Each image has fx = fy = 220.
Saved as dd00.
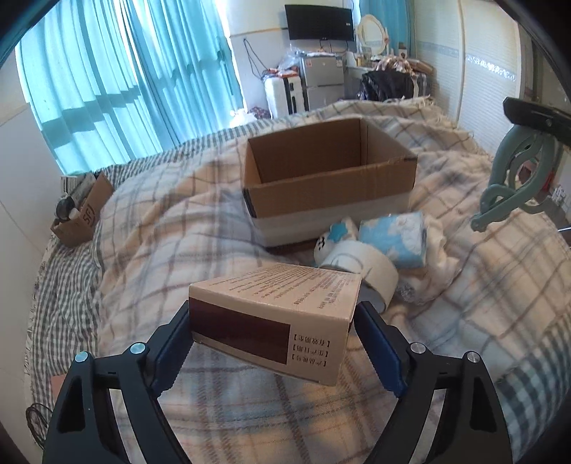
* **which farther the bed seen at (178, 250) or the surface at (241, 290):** bed seen at (178, 250)
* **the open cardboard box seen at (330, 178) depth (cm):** 22
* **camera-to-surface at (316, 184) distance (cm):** 23
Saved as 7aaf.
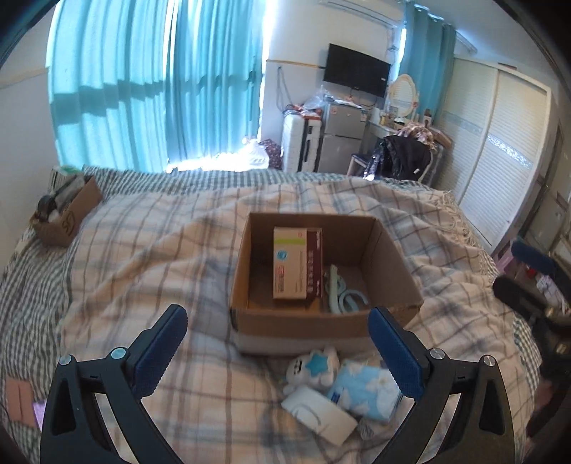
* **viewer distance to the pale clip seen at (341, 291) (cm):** 34
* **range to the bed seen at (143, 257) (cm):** 29
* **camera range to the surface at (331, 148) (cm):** 184
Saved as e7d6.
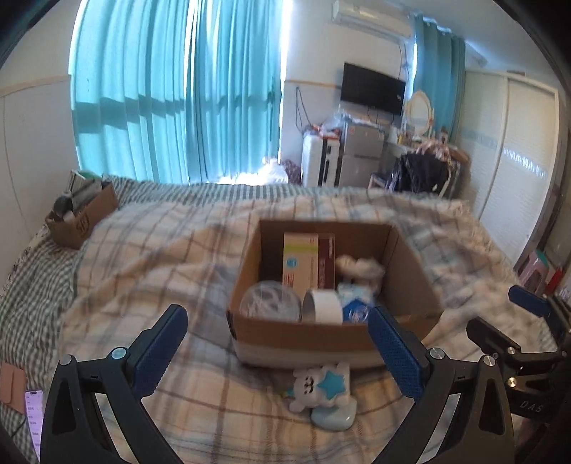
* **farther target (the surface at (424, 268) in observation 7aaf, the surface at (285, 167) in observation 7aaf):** surface at (285, 167) in observation 7aaf
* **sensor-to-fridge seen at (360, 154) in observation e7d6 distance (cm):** 178
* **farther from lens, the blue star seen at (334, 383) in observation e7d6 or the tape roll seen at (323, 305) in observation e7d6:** tape roll
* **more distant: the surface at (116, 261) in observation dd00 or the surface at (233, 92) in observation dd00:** surface at (233, 92) in observation dd00
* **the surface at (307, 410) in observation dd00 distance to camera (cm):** 12
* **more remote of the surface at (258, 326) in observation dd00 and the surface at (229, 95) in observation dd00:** surface at (229, 95) in observation dd00
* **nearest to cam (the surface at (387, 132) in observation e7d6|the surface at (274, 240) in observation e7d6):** surface at (274, 240) in observation e7d6
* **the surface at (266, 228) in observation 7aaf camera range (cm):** 35
